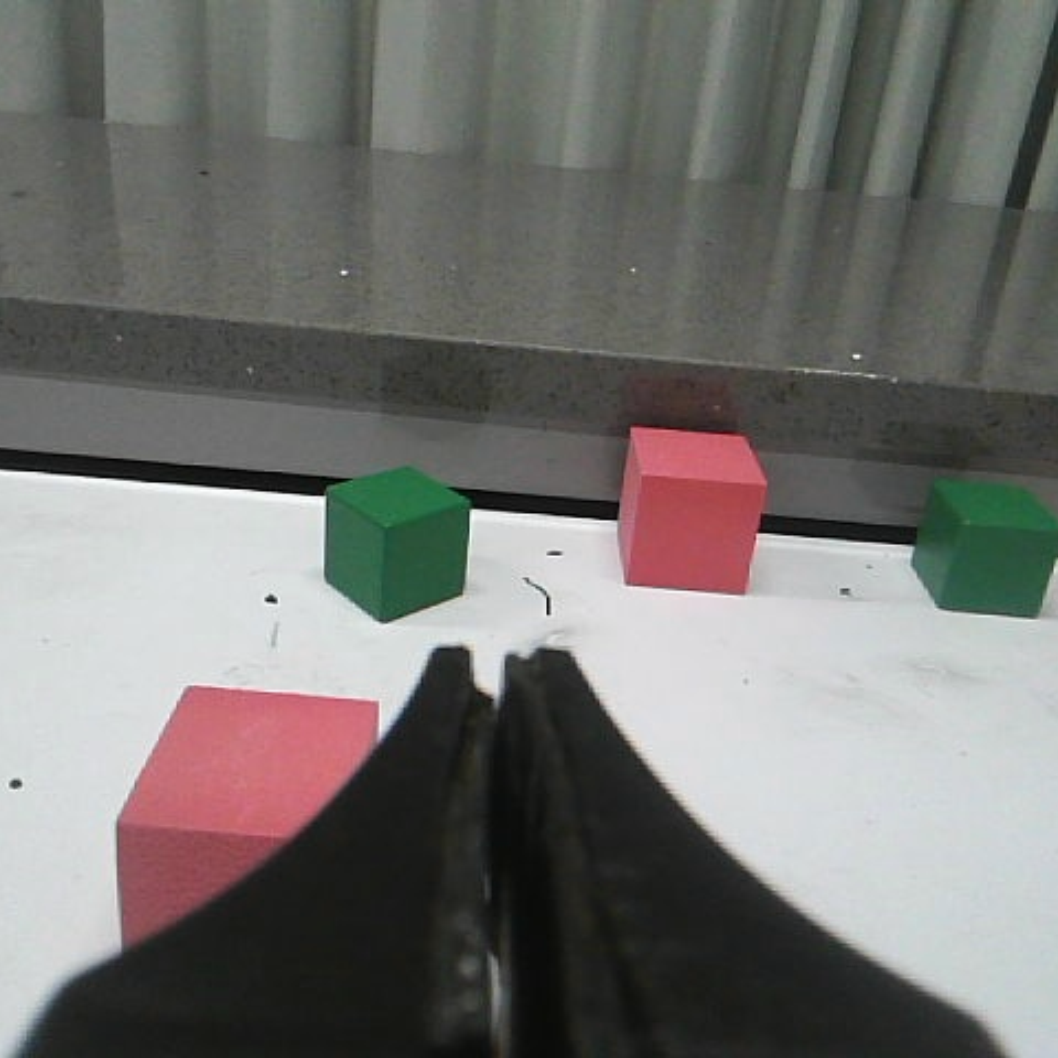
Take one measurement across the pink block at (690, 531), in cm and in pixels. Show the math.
Real size: about 7.9 cm
Opposite edges: (686, 586), (698, 433)
Size in pixels = sqrt((698 - 686)^2 + (586 - 433)^2) = 153 px
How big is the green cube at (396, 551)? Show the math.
Real size: about 6.8 cm
Opposite edges: (396, 470), (396, 616)
Size in pixels = 616 - 470 = 146 px
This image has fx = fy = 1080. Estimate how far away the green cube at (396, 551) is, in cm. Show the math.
Distance = focal length * real size / size in pixels = 1080 * 6.8 / 146 = 50.3 cm
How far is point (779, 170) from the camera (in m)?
1.16
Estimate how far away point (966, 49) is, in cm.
111.7
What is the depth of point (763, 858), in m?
0.37
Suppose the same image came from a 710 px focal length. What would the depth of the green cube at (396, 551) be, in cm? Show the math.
Distance = focal length * real size / size in pixels = 710 * 6.8 / 146 = 33.1 cm
